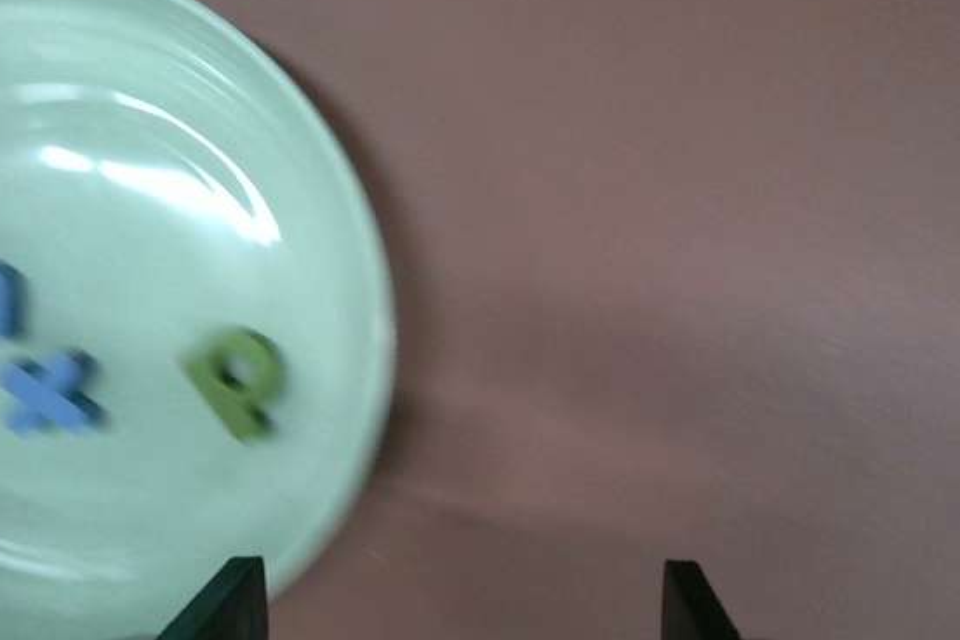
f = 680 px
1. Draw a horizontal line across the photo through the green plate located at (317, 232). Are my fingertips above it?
No
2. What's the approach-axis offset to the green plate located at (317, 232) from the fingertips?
About 1.6 in
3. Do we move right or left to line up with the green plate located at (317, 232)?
Left
